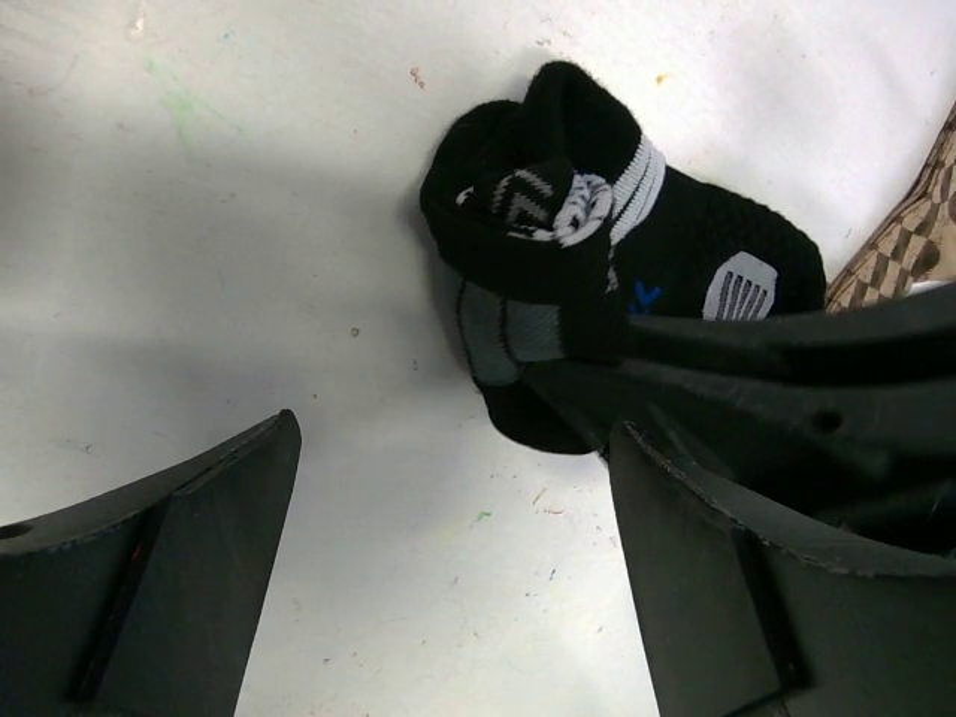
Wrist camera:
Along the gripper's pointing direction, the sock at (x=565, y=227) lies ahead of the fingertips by 4 cm.
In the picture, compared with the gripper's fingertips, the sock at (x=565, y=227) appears higher.
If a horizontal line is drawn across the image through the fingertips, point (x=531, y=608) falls below it.
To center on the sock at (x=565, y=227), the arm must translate right.
